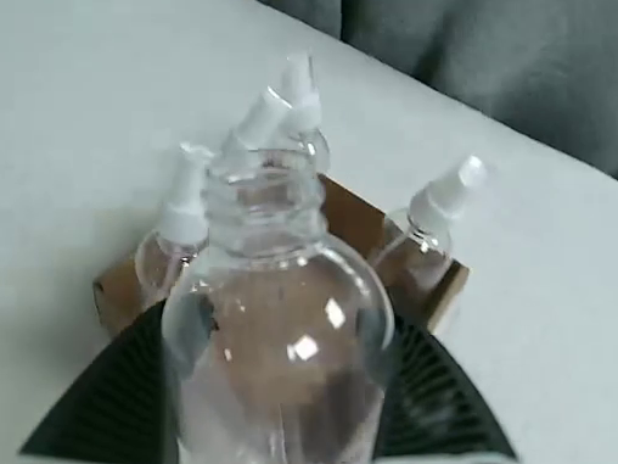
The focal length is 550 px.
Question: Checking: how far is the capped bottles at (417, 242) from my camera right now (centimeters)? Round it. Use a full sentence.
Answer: Along the camera's viewing axis, the capped bottles at (417, 242) is 27 centimeters out.

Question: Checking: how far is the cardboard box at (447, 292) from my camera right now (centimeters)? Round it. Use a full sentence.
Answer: Along the camera's viewing axis, the cardboard box at (447, 292) is 30 centimeters out.

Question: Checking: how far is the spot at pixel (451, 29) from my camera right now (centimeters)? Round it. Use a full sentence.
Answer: Along the camera's viewing axis, the spot at pixel (451, 29) is 48 centimeters out.

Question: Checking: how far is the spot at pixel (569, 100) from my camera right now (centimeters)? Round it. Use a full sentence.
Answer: Along the camera's viewing axis, the spot at pixel (569, 100) is 47 centimeters out.

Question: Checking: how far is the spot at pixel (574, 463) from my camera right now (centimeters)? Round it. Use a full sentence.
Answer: Along the camera's viewing axis, the spot at pixel (574, 463) is 32 centimeters out.

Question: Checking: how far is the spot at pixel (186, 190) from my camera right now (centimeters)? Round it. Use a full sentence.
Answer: Along the camera's viewing axis, the spot at pixel (186, 190) is 20 centimeters out.

